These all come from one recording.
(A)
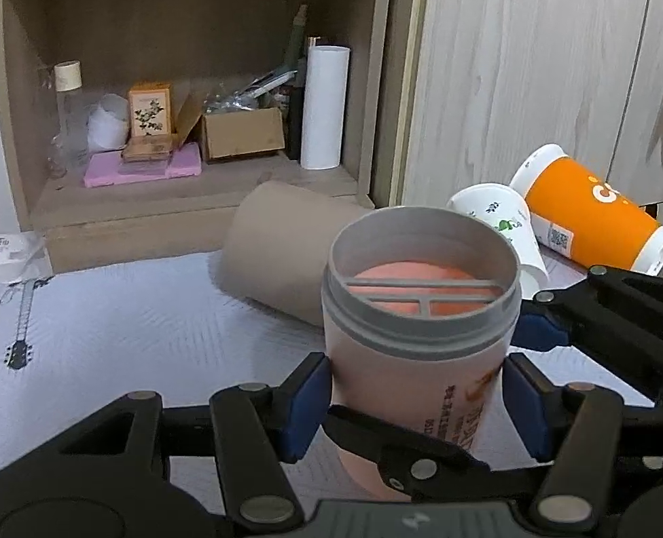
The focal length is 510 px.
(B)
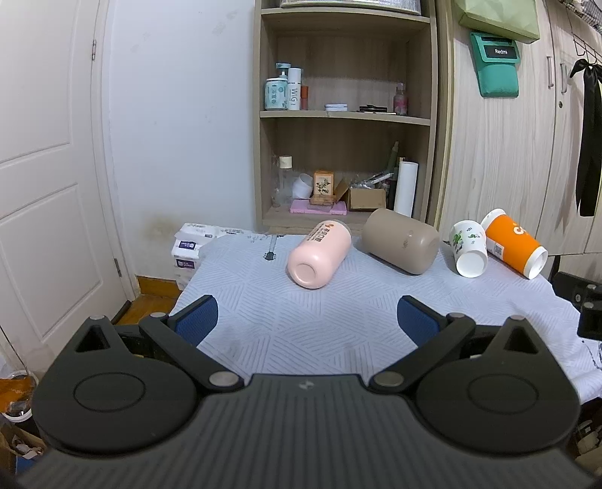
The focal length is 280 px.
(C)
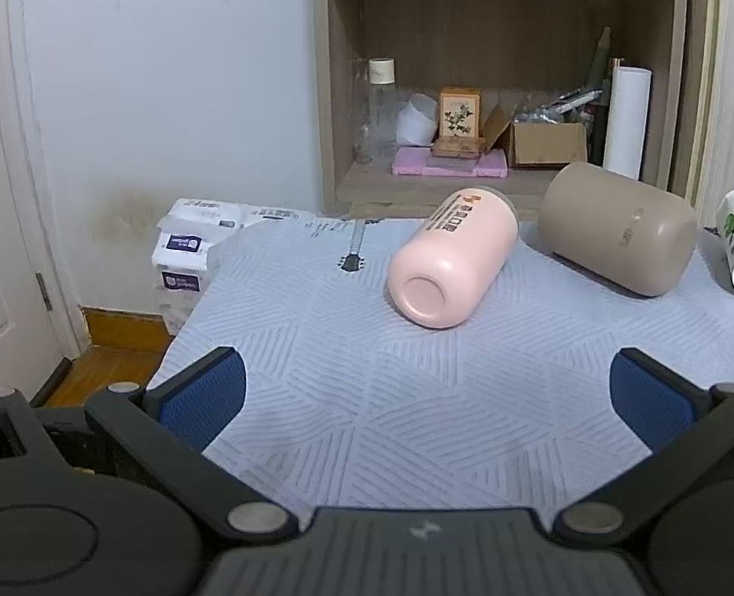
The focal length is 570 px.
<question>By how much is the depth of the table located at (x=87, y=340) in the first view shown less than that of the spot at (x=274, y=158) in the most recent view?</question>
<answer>88.4 cm</answer>
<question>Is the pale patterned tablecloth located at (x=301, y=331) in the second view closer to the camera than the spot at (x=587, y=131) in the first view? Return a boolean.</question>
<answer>true</answer>
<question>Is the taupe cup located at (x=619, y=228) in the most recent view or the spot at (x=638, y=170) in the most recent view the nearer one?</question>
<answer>the taupe cup located at (x=619, y=228) in the most recent view</answer>
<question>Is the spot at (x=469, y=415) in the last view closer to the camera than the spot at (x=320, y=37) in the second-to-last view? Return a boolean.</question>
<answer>true</answer>
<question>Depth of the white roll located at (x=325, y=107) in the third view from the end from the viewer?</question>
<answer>about 68.4 cm</answer>
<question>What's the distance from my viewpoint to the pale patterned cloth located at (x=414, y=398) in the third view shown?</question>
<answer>about 30.4 cm</answer>
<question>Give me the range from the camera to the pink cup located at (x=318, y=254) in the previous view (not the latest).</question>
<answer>about 34.0 cm</answer>
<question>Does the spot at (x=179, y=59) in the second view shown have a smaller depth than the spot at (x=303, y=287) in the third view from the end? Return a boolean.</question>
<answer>false</answer>
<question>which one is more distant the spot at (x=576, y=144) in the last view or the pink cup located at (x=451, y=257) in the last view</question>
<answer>the spot at (x=576, y=144) in the last view</answer>
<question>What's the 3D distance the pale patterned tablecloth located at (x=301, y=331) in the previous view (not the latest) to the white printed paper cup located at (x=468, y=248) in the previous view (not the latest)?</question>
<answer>about 27.4 cm</answer>
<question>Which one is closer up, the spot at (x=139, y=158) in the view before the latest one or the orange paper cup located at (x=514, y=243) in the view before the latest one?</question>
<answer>the orange paper cup located at (x=514, y=243) in the view before the latest one</answer>
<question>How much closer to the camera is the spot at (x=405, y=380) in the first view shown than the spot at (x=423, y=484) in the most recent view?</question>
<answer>12.4 cm</answer>
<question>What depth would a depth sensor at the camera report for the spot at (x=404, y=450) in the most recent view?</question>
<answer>about 27.1 cm</answer>
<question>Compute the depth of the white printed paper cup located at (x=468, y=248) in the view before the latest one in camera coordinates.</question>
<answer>about 36.7 cm</answer>
